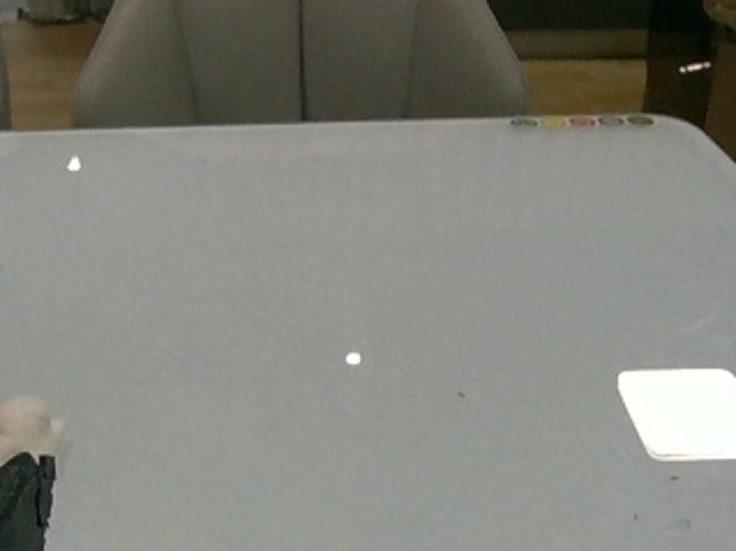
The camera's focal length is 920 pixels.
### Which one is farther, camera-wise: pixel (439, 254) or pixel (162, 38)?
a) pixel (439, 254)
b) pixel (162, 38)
b

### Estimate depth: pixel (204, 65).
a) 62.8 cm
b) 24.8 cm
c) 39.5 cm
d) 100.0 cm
d

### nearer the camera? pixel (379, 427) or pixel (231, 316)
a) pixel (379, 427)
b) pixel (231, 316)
a

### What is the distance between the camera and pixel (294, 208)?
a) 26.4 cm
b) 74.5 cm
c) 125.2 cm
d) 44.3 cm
b

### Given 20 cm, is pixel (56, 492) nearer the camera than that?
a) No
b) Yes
a

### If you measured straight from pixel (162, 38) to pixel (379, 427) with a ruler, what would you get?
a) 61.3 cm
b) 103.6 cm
a

